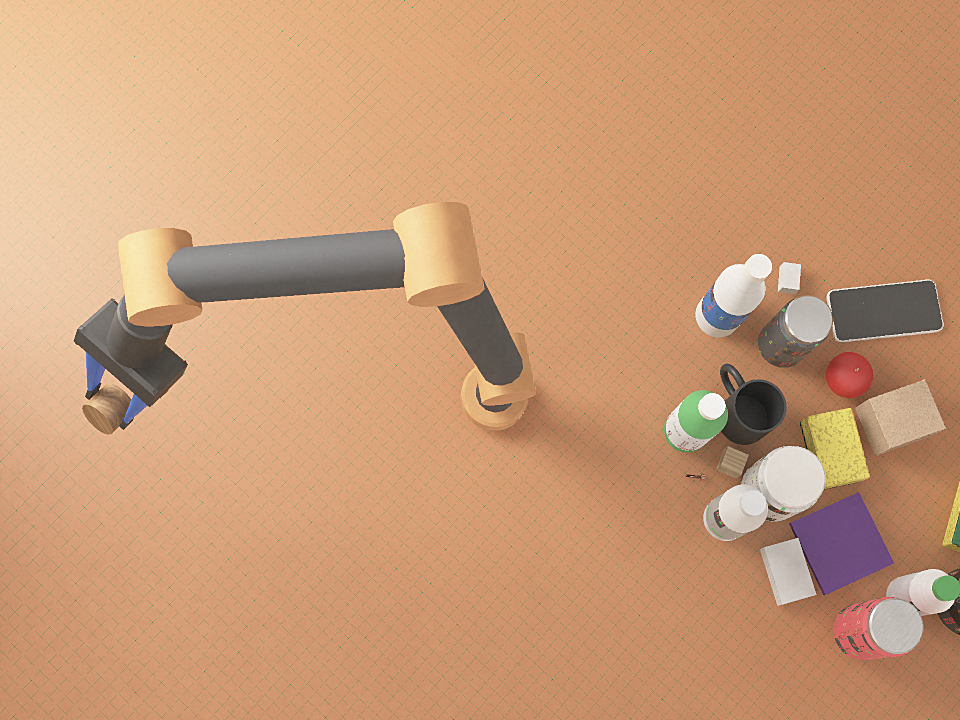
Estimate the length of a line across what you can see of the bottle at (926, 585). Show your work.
True size ≈ 5.1 cm
Edge pixels: (915, 606), (935, 569)
Size in the image = √((935 − 915)² + (606 − 569)²) = 42 px
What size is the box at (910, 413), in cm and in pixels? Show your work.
True size ≈ 9.5 cm
Edge pixels: (864, 430), (935, 404)
Size in the image = √((935 − 864)² + (430 − 404)²) = 76 px
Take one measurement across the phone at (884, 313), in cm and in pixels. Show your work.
True size ≈ 7.3 cm
Edge pixels: (882, 284), (887, 337)
Size in the image = √((887 − 882)² + (337 − 284)²) = 53 px
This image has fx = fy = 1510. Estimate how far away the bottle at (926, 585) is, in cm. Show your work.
Depth = focal length × true size ÷ size in the image = 1510 × 5.1 ÷ 42 = 183.4 cm
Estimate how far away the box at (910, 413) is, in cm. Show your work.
Depth = focal length × true size ÷ size in the image = 1510 × 9.5 ÷ 76 = 188.8 cm
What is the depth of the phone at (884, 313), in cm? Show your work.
Depth = focal length × true size ÷ size in the image = 1510 × 7.3 ÷ 53 = 208.0 cm
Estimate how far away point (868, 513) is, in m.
1.95
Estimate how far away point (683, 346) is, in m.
2.00
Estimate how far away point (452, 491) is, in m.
1.94
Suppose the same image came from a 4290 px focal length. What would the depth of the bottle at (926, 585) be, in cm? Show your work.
Depth = focal length × true size ÷ size in the image = 4290 × 5.1 ÷ 42 = 520.9 cm
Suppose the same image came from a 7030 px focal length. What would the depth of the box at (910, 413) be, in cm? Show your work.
Depth = focal length × true size ÷ size in the image = 7030 × 9.5 ÷ 76 = 878.8 cm
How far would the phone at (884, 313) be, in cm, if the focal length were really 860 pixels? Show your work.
Depth = focal length × true size ÷ size in the image = 860 × 7.3 ÷ 53 = 118.5 cm
